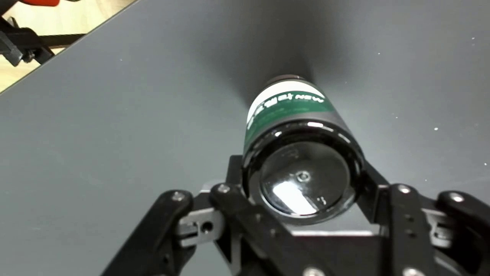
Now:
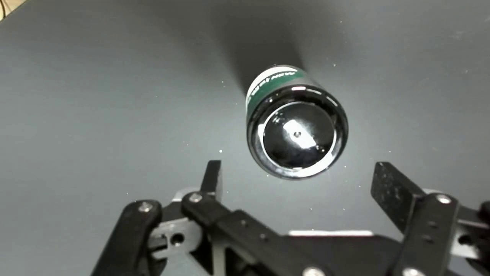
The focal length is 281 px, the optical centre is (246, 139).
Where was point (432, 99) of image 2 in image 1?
out of view
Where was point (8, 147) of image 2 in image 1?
[183, 104]
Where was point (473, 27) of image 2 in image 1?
out of view
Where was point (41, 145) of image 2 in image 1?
[220, 104]
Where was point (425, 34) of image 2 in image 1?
out of view
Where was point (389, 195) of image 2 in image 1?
on the gripper
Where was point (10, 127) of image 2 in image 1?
[192, 80]
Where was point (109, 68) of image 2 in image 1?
[333, 12]
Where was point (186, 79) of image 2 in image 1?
[426, 32]
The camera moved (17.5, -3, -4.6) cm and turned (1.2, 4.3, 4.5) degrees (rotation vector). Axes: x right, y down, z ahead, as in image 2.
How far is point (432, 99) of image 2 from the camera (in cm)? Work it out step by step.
Match in image 1: out of view, so can't triangulate
Depth ≈ 28.9 cm
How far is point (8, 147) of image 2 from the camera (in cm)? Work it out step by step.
Match in image 1: (183, 104)
Lens distortion: small
Corrected for the turn = (183, 104) rotated by (-1.2, -4.3, -4.5) degrees = (158, 115)
Shift in x = 158 - 8 = 150 px
Pixels from centre = 158 - 246 = -88 px
Depth = (focal length · move right - pixels from centre · move ahead) / shift = (281 · 17.5 - (-88) · (-4.6)) / 150 = (4917.5 - 404.8) / 150 = 4512.7 / 150 = 30.1 cm
